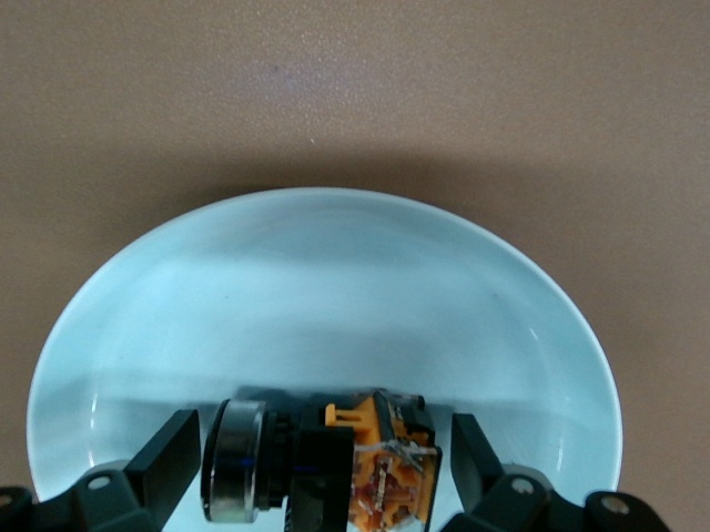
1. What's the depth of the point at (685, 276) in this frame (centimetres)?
~13.6 cm.
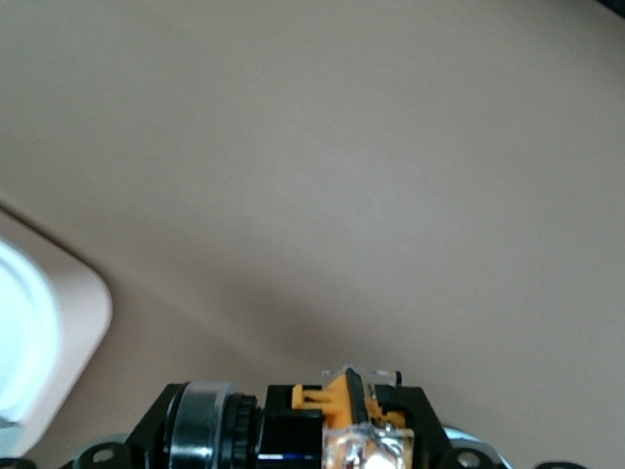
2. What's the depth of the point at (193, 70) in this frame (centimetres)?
~44.8 cm.
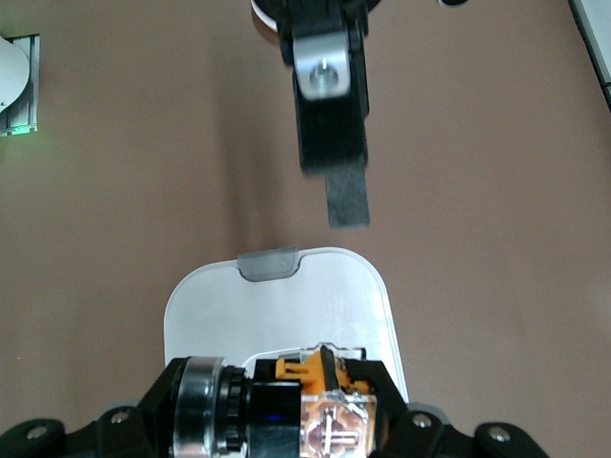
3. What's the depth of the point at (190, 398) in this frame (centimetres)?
~12.0 cm.
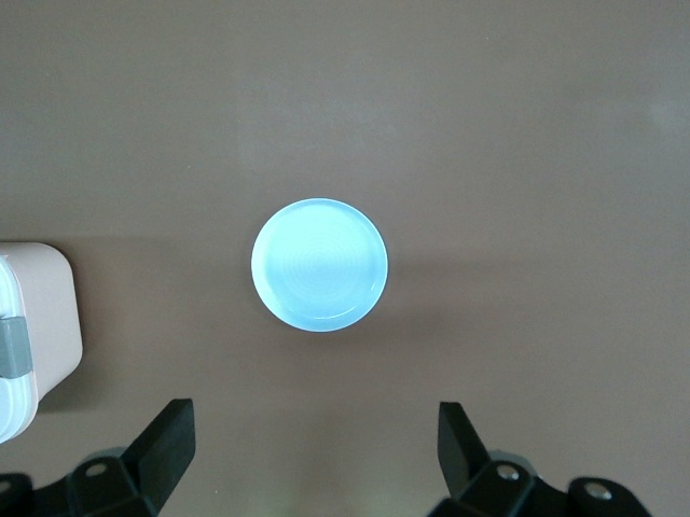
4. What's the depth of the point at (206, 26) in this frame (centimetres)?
~53.1 cm.
